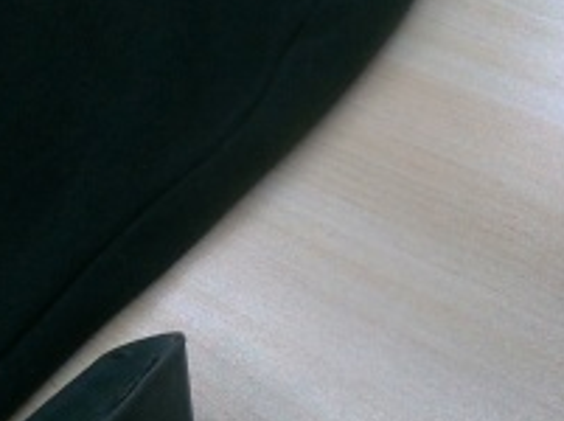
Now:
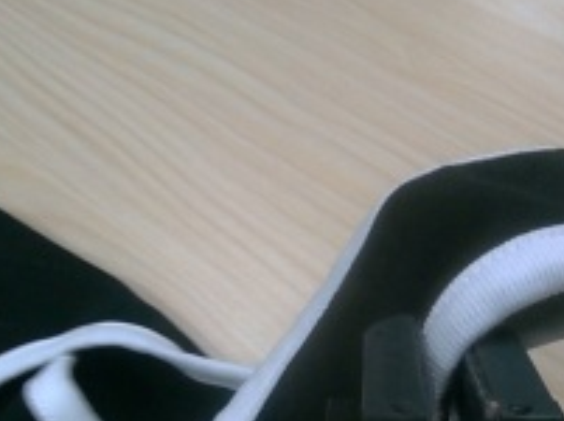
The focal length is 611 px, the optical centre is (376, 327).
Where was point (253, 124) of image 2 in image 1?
out of view
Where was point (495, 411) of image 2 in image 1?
on the gripper
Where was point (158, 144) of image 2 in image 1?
out of view
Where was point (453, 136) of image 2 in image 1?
out of view
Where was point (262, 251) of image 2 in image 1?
out of view
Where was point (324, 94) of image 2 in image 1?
out of view
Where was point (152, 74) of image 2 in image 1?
out of view
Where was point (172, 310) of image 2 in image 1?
out of view
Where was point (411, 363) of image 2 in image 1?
on the gripper
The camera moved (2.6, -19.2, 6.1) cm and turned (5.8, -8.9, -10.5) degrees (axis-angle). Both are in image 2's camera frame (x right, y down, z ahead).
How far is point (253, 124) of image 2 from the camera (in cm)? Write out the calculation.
Match in image 1: out of view, so can't triangulate
Estimated depth ≈ 24.6 cm
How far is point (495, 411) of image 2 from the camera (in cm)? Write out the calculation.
Match in image 1: it moves with the camera, so can't triangulate
Estimated depth ≈ 7.7 cm
